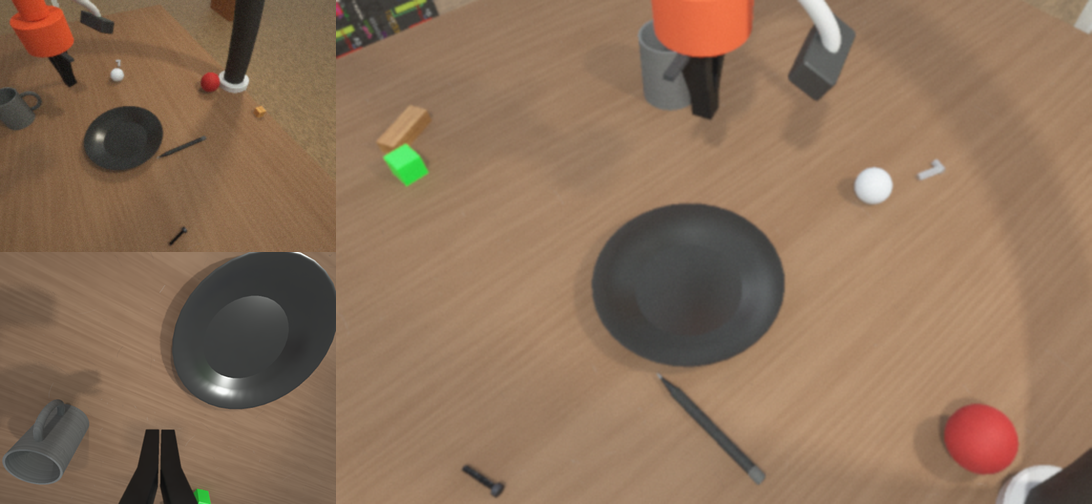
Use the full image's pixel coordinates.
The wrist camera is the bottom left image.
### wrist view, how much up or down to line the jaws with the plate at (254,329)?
0.038 metres up.

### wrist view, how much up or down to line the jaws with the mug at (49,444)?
0.085 metres down.

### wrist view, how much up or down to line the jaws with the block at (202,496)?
0.320 metres down.

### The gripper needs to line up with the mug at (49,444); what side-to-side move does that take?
0.140 metres to the left.

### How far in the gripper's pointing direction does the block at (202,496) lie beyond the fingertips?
About 0.117 metres.

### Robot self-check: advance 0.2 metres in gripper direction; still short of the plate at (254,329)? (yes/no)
No.

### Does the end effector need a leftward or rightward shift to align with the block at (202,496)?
Right.

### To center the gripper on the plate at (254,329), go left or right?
Right.

